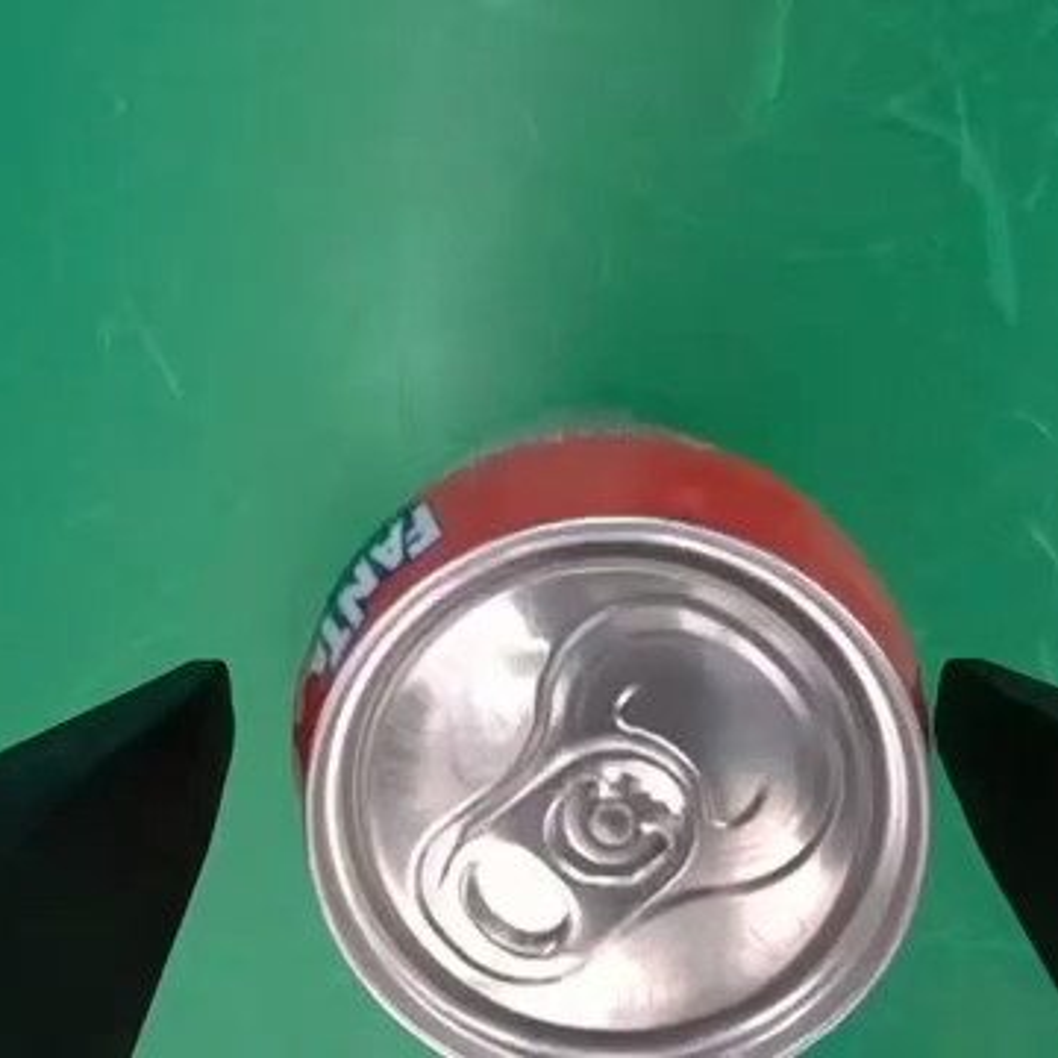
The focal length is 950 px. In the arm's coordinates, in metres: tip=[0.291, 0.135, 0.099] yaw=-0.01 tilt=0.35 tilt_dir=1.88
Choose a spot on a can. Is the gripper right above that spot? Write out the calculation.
Can: at (612, 750)
Spot straight below the gripper: (587, 703)
Error right in the picture ≈ 0.003 m
Error up in the picture ≈ -0.004 m
Picture right, in the arm's axes = (cos(yaw), sin(yaw)) = (cos(-0.01), sin(-0.01)) = (1.000, -0.010)
Picture up, in the arm's axes = (-sin(yaw), cos(yaw)) = (0.010, 1.000)
Move = error right × picture right + error up × picture up = 0.003 × (1.000, -0.010) + (-0.004) × (0.010, 1.000) = (0.003, -0.004) m
Goal = tip + move = (0.291, 0.135) + (0.003, -0.004) = (0.294, 0.131) m
Distance to move = √(0.003² + (-0.004)²) = 0.005 m
Lined up (within 0.02 m)? 0.005 < 0.02, so yes
